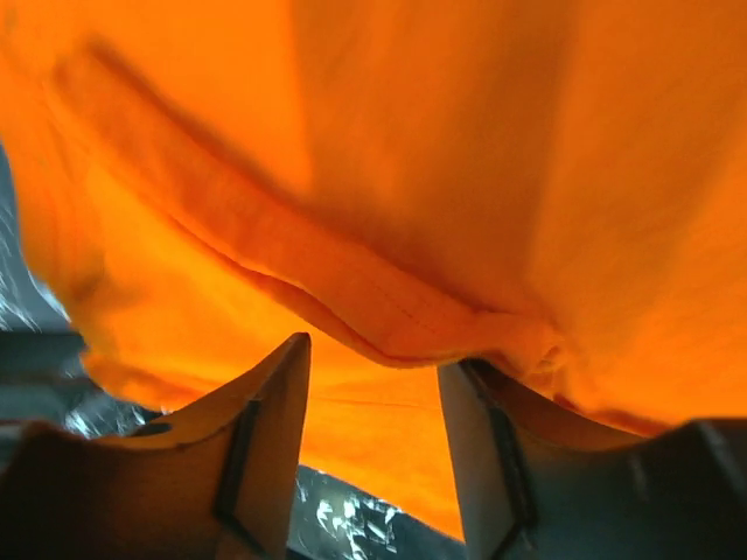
how far ahead along the gripper direction is the orange cloth @ (418, 183)
Answer:
~0.016 m
Which direction, left or right, aligns the end effector with the orange cloth @ (418, 183)?
Answer:
Right
